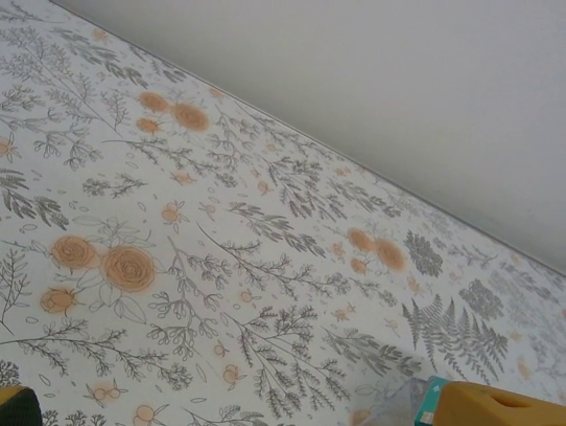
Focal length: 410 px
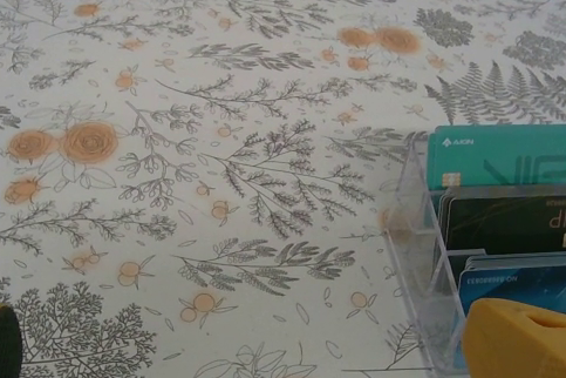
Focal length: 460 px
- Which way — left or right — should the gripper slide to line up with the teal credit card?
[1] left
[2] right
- [2]
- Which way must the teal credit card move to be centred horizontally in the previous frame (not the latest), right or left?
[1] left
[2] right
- [1]
